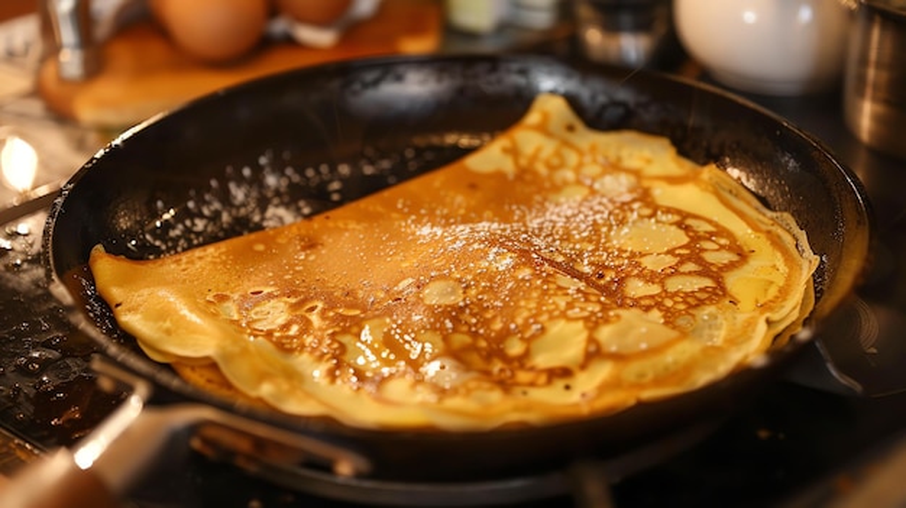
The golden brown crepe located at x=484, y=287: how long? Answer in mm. 231 mm, roughly.
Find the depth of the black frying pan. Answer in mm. 585 mm, roughly.
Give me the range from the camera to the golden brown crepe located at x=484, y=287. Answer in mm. Close to 465 mm.
